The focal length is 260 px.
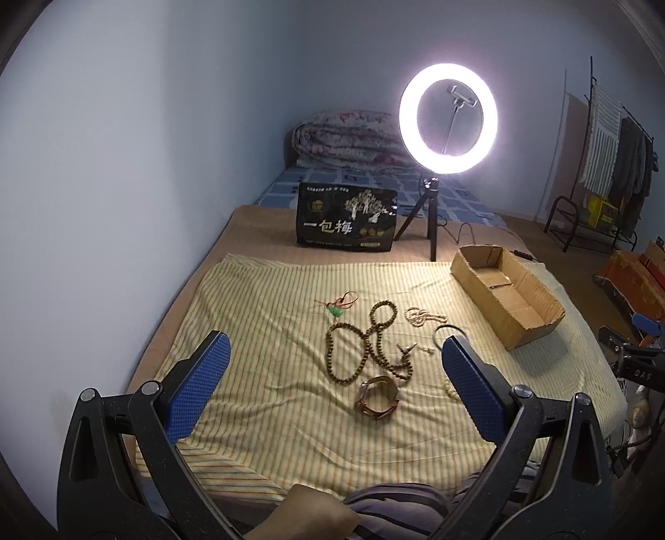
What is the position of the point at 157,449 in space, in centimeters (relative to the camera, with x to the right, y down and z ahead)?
(-4.4, 4.7, 4.0)

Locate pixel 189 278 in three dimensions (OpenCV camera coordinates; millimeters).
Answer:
(-323, 35, 512)

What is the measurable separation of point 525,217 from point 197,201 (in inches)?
98.99

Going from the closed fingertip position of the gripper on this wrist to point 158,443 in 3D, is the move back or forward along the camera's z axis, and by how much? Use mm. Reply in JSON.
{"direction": "back", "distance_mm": 89}

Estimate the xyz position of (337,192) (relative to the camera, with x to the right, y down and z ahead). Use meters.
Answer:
(0.009, -0.165, 0.585)

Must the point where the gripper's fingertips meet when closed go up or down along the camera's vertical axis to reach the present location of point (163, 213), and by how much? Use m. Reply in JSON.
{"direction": "up", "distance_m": 0.128}

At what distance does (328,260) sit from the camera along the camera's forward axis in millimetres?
585

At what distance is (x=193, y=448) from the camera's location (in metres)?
0.222

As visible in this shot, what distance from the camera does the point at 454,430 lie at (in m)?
0.265

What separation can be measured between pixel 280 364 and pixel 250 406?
82 millimetres

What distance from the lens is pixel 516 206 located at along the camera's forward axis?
6.009 ft

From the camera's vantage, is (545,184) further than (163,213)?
Yes

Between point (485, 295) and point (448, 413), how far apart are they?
243 mm

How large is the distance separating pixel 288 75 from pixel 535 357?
152.8 centimetres

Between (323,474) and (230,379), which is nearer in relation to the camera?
(323,474)

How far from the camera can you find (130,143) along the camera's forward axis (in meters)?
0.274

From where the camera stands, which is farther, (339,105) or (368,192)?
(339,105)

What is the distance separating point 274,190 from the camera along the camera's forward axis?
1.016 meters

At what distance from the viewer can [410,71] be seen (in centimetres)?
129.9

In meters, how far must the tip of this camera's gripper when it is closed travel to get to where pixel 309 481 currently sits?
0.233

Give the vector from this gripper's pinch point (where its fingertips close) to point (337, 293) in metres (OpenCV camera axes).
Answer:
(0.008, 0.025, 0.359)

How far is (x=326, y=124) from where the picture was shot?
3.841 feet

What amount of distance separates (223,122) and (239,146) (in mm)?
130

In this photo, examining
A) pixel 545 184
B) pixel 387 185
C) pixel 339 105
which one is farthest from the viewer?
pixel 545 184

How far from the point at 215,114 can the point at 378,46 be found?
1381 mm

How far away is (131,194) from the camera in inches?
11.98

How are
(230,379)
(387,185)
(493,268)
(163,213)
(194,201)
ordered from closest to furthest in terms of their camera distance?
(230,379)
(163,213)
(194,201)
(493,268)
(387,185)
